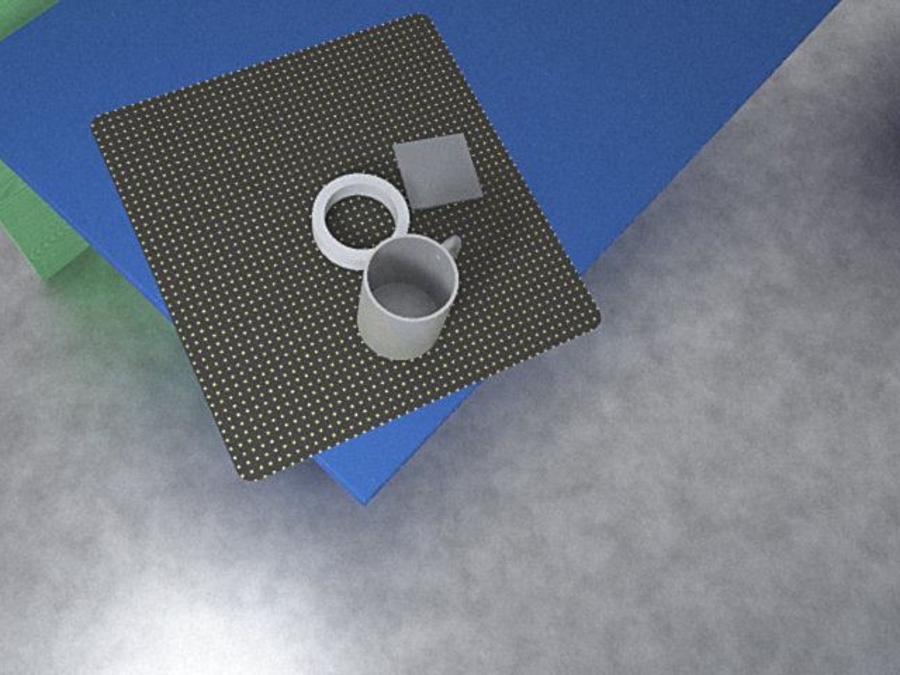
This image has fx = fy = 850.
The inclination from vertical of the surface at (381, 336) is 0°.
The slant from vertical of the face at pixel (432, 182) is 90°.
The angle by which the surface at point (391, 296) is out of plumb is 90°.
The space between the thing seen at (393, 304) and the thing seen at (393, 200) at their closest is 1.9 cm.
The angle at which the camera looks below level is 68°.
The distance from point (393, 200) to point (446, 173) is 7.9 cm.
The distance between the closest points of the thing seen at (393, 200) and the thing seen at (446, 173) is 0.9 cm.
